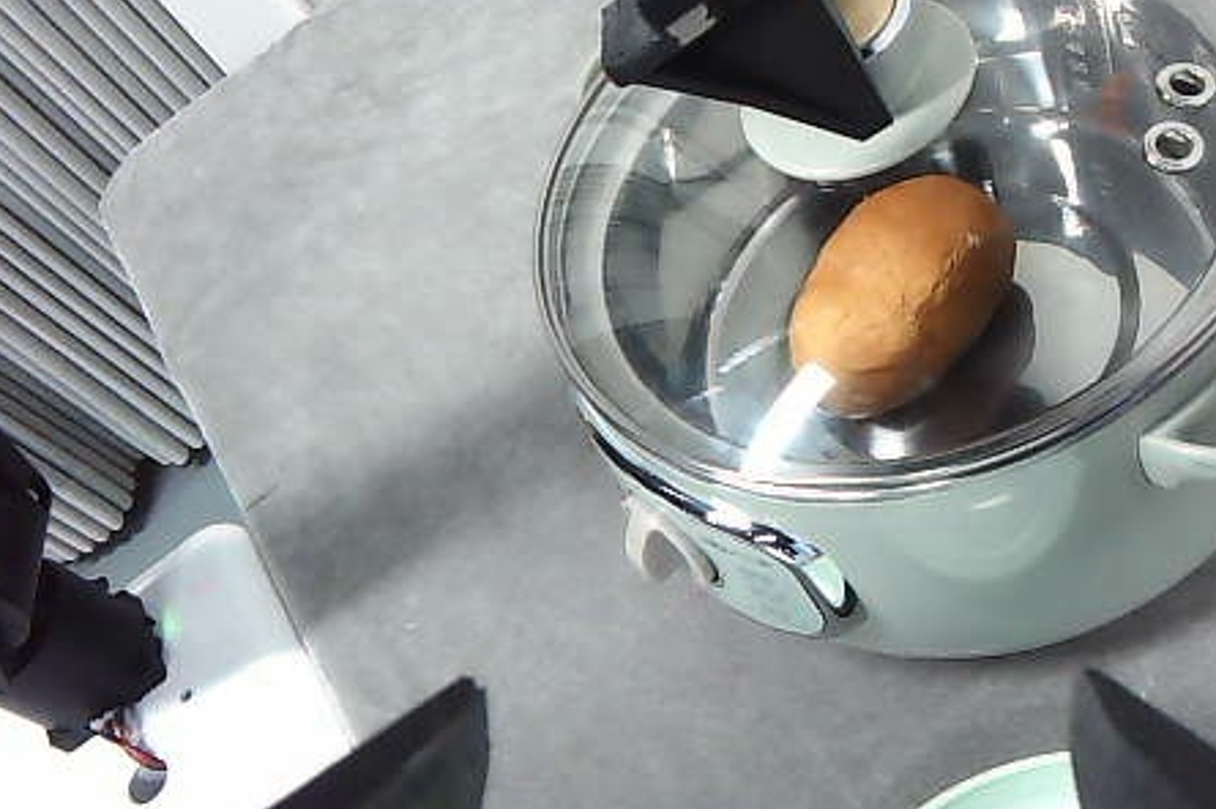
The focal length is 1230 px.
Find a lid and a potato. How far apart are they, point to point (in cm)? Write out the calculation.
Lid: at (1129, 121), depth: about 42.2 cm
Potato: at (905, 285), depth: about 40.3 cm
Gap in the image plane: about 9.7 cm
Depth gap = 42.2 - 40.3 = 1.9 cm
Straight-line distance = sqrt(gap in the image plane^2 + depth gap^2) = sqrt(9.7^2 + 1.9^2) = 9.9 cm
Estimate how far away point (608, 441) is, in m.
0.385
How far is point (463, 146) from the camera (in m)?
0.685
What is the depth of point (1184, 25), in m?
0.384
